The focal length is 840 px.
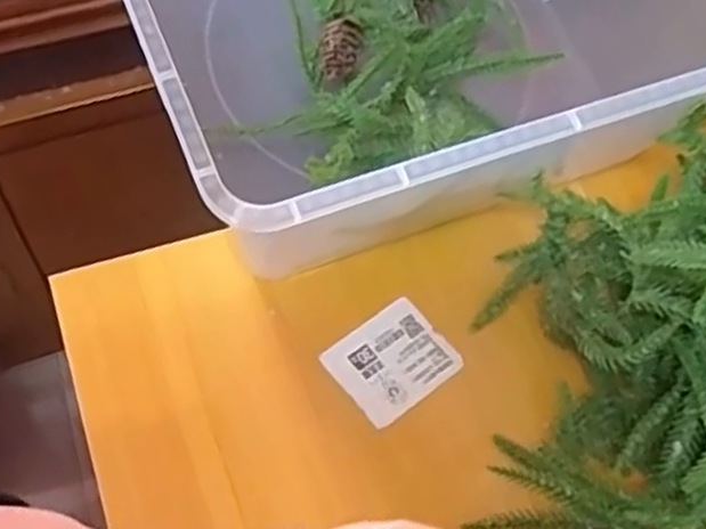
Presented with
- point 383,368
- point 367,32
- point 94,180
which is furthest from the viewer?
point 94,180

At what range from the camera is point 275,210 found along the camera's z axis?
0.988 ft

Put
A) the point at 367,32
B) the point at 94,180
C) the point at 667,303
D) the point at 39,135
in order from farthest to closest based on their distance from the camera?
the point at 94,180 > the point at 39,135 > the point at 367,32 > the point at 667,303

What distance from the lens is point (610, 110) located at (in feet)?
1.126

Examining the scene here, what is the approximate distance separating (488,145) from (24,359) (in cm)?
73.5

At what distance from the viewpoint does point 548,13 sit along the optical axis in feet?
1.927

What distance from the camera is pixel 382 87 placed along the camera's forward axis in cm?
45.0

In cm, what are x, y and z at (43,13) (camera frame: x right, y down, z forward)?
(-19.7, -16.0, 52.6)

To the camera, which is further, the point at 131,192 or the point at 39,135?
the point at 131,192

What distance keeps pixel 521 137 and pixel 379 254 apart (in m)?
0.145

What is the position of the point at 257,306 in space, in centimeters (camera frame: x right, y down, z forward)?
(-5.0, 2.2, 43.3)

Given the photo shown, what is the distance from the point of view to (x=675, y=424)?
14.85 inches

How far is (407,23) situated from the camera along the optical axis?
48.9 centimetres

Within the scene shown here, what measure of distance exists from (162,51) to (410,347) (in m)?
0.195

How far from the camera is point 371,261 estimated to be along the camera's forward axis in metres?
0.454

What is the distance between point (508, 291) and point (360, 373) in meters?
0.090

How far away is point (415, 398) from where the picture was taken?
417mm

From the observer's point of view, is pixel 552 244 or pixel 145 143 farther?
pixel 145 143

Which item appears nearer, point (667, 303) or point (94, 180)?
point (667, 303)

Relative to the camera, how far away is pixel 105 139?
2.242 feet

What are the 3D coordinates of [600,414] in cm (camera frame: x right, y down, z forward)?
(12.0, 7.3, 41.4)

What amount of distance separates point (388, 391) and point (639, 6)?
32.6cm

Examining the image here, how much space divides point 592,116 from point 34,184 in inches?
20.27
